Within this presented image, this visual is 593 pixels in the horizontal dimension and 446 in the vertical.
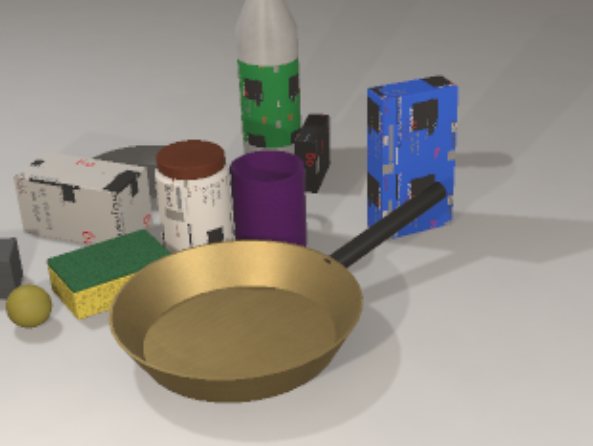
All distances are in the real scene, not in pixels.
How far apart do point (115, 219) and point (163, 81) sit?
52.0cm

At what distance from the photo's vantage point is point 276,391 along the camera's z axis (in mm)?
913

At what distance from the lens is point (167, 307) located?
41.19 inches

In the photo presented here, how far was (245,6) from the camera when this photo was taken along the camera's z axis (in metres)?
1.23

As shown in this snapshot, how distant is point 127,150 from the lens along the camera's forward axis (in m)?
1.36

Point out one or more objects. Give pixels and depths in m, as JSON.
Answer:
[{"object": "jar", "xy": [194, 194], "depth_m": 1.064}, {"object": "mug", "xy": [268, 201], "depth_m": 1.092}, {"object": "box", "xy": [412, 148], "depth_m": 1.115}]

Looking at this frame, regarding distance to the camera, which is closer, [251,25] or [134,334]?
[134,334]

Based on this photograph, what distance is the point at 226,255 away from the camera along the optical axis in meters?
1.08

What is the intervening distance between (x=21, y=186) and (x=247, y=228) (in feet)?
0.86

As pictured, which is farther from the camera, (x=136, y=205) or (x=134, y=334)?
(x=136, y=205)

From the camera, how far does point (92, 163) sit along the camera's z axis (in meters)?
1.19

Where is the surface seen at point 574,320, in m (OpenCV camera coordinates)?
(0.284, 0.100, 1.003)

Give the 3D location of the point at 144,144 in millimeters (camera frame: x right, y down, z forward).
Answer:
(-205, -107, 1410)

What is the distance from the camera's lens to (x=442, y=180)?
1.15 meters

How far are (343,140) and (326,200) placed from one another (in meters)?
0.18

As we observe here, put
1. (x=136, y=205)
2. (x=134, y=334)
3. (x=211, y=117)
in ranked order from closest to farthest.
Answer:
(x=134, y=334), (x=136, y=205), (x=211, y=117)

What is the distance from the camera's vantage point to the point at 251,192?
42.92 inches

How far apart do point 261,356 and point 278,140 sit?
39.7cm
